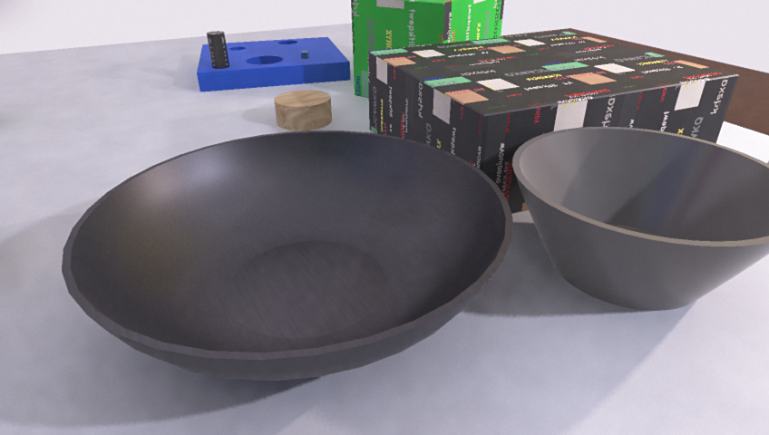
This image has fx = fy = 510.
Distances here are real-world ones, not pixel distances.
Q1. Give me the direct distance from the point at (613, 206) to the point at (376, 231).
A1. About 14.4 cm.

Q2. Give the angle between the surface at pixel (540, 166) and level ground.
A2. About 65°.

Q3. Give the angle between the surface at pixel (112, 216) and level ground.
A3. About 69°.

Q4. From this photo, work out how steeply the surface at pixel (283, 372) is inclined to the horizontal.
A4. About 62°.

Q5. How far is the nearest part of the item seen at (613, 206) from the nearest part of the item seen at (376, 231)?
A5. About 1.0 cm.

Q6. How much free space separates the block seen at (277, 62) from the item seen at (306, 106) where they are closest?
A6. About 10.2 cm.

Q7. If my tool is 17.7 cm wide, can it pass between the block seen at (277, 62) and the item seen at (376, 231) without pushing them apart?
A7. Yes.

